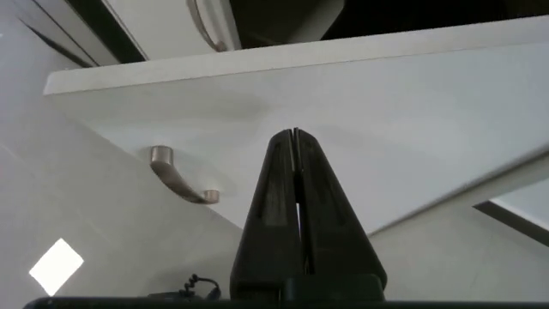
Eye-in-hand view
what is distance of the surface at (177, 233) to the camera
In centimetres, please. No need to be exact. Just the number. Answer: 96
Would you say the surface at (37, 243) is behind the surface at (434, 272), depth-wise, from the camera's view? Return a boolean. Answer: true
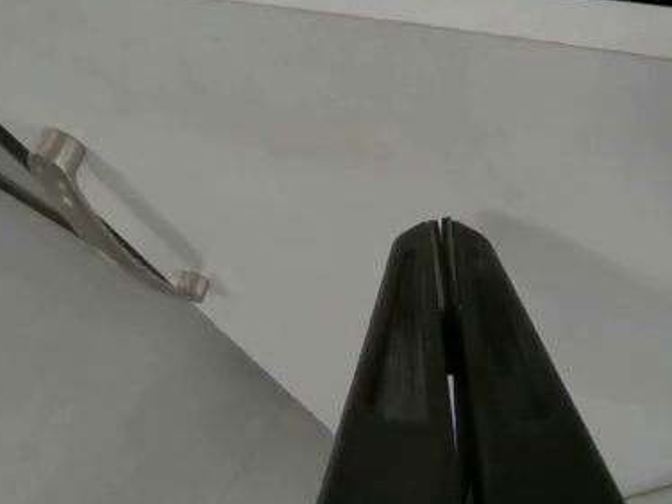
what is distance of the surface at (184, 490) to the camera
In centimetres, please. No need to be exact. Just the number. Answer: 94
